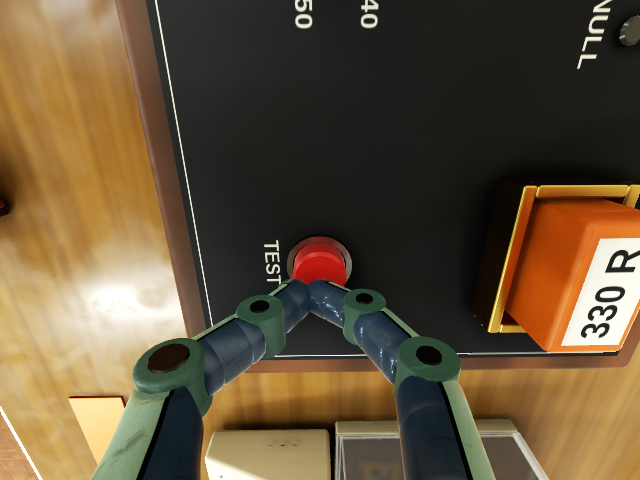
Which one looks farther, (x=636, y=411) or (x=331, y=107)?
(x=636, y=411)

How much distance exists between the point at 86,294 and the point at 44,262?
1.17 inches

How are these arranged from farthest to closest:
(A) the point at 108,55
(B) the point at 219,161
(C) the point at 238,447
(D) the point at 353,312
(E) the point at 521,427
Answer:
(E) the point at 521,427 → (C) the point at 238,447 → (A) the point at 108,55 → (B) the point at 219,161 → (D) the point at 353,312

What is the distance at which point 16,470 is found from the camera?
56.78 inches

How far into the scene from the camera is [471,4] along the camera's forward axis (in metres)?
0.081

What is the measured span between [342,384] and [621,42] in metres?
0.227

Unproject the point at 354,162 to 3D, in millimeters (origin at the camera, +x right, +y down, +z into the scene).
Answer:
(11, -25, 97)

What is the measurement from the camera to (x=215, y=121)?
92mm

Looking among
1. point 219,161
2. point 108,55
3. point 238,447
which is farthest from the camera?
point 238,447

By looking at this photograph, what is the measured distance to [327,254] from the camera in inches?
3.85

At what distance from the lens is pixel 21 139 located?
0.159 m

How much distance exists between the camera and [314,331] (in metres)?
0.122

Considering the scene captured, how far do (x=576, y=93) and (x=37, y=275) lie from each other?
0.278 metres

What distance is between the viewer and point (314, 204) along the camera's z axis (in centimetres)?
10.2

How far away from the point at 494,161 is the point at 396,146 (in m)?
0.032

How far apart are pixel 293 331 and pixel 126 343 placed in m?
0.156

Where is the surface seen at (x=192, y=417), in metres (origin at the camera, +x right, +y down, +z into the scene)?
(-0.021, 0.029, 0.050)

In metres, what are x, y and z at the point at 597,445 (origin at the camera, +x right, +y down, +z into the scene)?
(0.235, 0.174, 0.258)

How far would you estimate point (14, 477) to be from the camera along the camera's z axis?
146.2cm

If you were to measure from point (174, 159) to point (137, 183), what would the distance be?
0.091 metres

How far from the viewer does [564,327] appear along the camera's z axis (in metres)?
0.083

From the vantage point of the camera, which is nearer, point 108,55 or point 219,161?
point 219,161
